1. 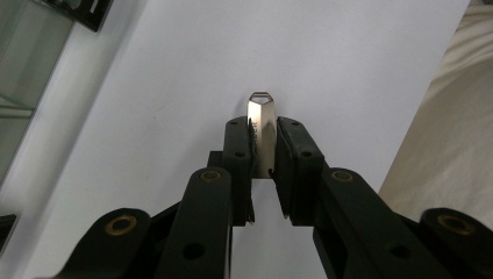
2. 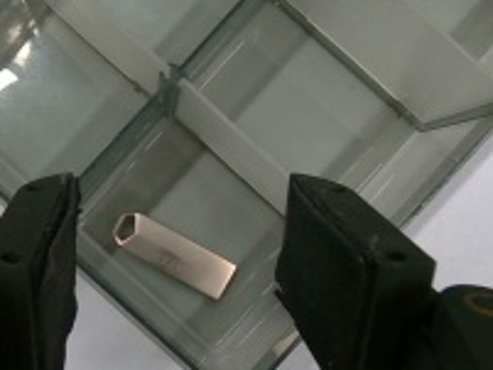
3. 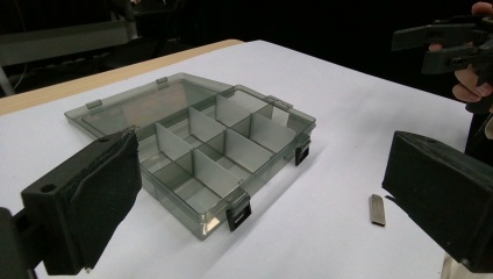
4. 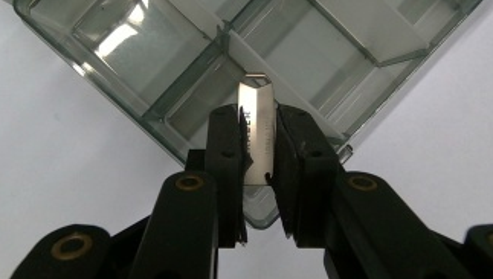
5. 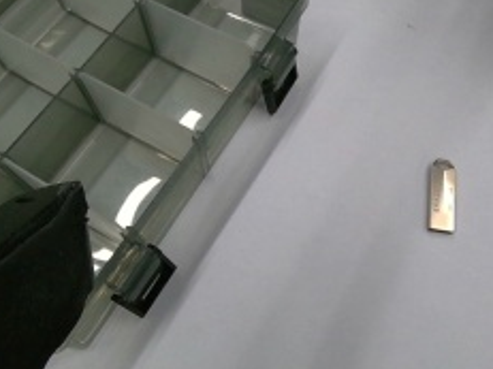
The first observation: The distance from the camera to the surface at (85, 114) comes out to 11.9 cm.
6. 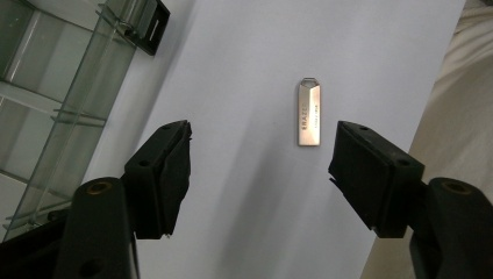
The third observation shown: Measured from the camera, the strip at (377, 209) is 25.9 cm away.
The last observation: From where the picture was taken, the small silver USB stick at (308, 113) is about 14.4 cm away.
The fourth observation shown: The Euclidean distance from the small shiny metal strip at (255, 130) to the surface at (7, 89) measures 13.5 cm.
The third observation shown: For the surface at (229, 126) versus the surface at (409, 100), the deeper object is the surface at (409, 100).
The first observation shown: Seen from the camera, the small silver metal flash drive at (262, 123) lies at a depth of 10.1 cm.
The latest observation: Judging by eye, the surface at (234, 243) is 14.5 cm from the camera.
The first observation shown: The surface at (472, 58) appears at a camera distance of 18.9 cm.
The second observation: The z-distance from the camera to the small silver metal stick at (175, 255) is 16.3 cm.
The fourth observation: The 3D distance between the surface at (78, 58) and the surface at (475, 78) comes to 20.2 cm.
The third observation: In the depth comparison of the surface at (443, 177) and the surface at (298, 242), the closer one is the surface at (443, 177).
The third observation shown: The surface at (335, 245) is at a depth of 22.8 cm.
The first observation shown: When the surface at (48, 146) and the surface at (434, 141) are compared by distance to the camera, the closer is the surface at (48, 146).
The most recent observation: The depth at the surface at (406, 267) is 14.8 cm.
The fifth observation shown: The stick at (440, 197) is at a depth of 22.2 cm.
